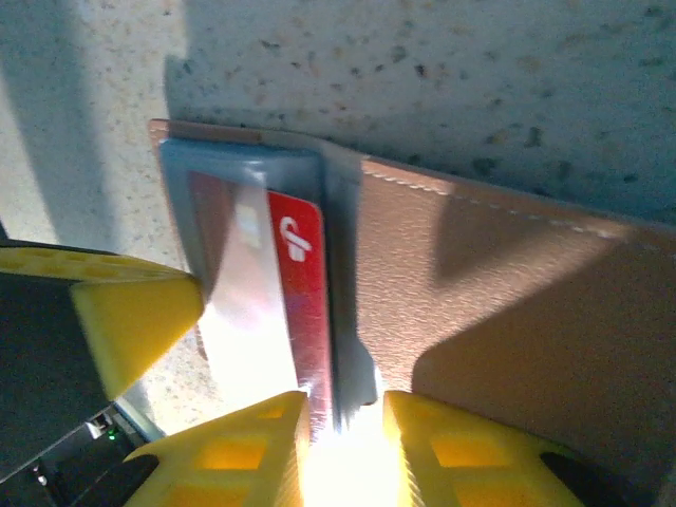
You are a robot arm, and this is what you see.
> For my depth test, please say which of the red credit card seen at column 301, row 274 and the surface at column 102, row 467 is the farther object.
the surface at column 102, row 467
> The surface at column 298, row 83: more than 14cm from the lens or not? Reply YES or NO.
NO
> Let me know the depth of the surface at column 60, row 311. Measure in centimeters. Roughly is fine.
~11cm
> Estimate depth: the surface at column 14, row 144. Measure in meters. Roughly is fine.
~0.32m
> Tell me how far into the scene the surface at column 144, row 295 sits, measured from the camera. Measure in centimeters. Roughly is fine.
~12cm
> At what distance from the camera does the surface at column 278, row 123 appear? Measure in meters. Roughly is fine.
~0.11m
